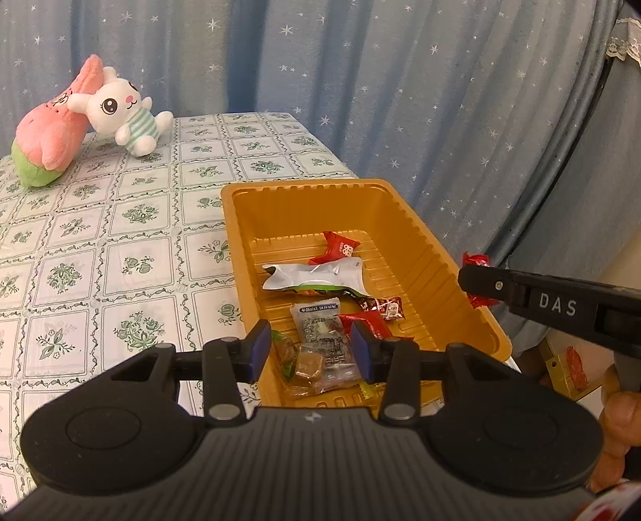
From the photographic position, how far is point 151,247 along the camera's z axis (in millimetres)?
314

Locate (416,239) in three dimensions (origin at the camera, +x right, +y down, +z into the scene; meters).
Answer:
(0.117, -0.016, 0.322)

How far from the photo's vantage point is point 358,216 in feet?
1.272

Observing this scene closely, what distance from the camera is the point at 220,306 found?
28.1cm

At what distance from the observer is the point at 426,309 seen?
302 millimetres

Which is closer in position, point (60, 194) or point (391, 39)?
point (60, 194)

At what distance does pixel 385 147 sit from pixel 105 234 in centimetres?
77.4

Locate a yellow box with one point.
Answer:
(569,369)

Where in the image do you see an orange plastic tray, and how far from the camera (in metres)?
(405, 225), 0.339 metres

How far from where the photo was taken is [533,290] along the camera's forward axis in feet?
0.357

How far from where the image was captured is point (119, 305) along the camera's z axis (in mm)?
254

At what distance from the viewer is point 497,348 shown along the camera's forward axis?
0.216 metres

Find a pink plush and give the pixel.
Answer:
(56,132)

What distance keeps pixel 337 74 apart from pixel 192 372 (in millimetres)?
819

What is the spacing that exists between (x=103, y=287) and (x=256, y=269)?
17.4 centimetres

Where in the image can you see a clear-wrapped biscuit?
[321, 321]

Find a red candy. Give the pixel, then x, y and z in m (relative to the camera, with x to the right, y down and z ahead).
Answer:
(341, 249), at (0.032, -0.005, 0.330)

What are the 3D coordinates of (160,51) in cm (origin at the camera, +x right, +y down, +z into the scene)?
(-38.3, -51.3, 55.6)

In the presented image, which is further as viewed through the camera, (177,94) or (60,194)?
(177,94)

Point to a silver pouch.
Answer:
(317, 277)

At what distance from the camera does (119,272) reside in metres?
0.283

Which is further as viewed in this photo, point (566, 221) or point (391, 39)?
point (566, 221)

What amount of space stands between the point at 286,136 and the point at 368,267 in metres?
0.359
